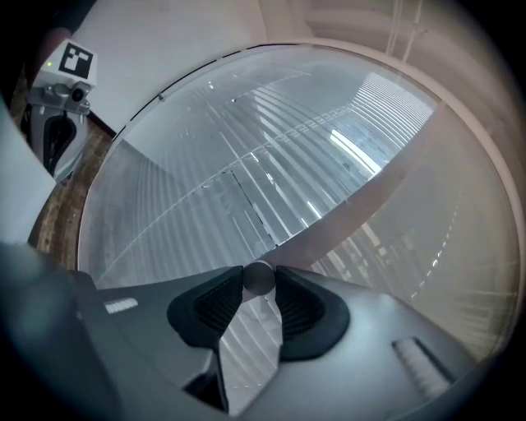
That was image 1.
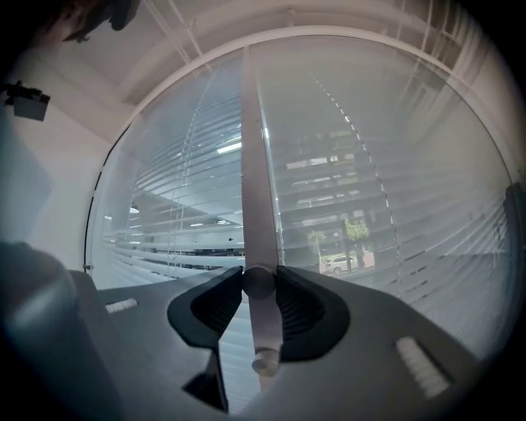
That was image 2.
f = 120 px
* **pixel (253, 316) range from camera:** 0.098 m.
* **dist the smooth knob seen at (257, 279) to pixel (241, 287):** 0.018 m.
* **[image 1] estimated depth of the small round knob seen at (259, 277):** 0.100 m.
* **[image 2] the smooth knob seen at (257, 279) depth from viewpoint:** 0.098 m.
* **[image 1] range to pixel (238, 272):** 0.091 m.
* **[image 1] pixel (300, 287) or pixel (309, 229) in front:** Pixel (300, 287).
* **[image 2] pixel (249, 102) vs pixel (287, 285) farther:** Pixel (249, 102).
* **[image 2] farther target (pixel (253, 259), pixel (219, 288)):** Pixel (253, 259).
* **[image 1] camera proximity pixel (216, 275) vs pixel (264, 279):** Pixel (216, 275).
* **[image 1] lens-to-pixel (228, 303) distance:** 0.076 m.
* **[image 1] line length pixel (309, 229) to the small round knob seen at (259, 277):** 0.065 m.
